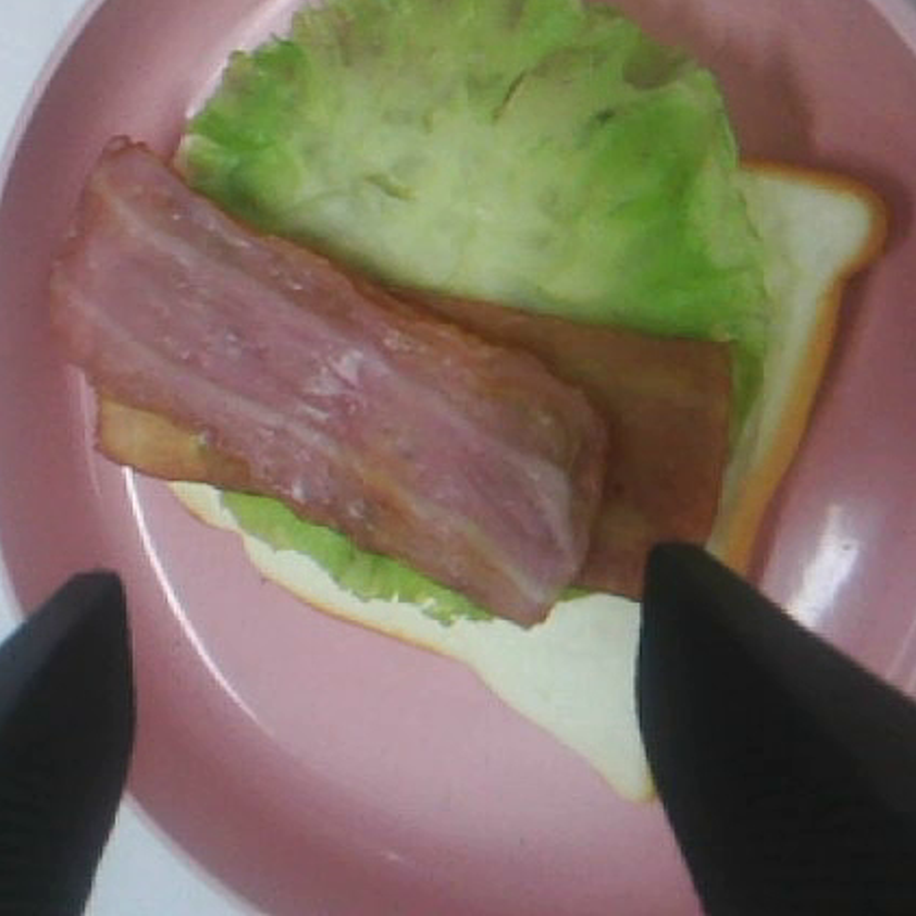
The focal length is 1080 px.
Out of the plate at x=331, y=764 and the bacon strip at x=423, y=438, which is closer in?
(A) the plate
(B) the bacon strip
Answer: (B) the bacon strip
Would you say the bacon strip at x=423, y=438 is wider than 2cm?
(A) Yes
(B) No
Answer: (A) Yes
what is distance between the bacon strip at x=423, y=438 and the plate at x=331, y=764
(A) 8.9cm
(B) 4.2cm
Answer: (A) 8.9cm
